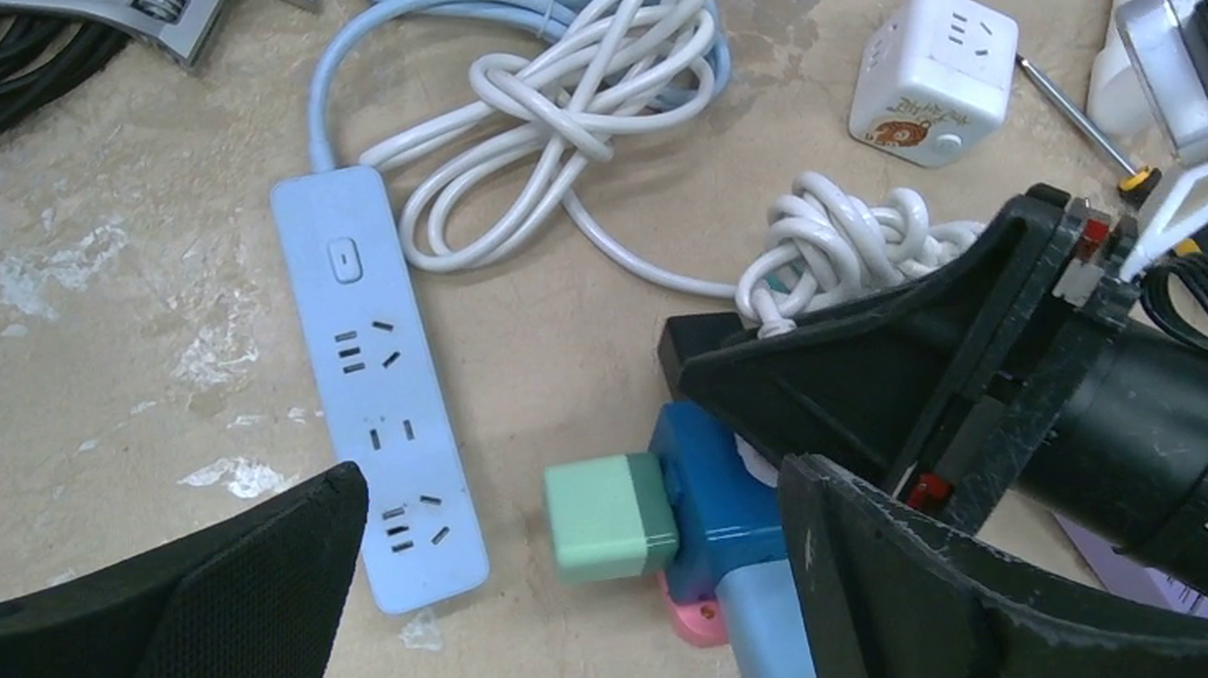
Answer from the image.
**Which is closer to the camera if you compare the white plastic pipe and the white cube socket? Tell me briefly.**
The white cube socket, I think.

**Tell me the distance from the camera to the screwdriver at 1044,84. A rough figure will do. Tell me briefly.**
Estimated at 16 inches.

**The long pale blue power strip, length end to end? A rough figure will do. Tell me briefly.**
7 inches end to end.

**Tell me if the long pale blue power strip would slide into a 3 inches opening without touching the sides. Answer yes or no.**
yes

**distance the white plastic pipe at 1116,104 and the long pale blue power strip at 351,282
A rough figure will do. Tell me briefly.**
16 inches or so.

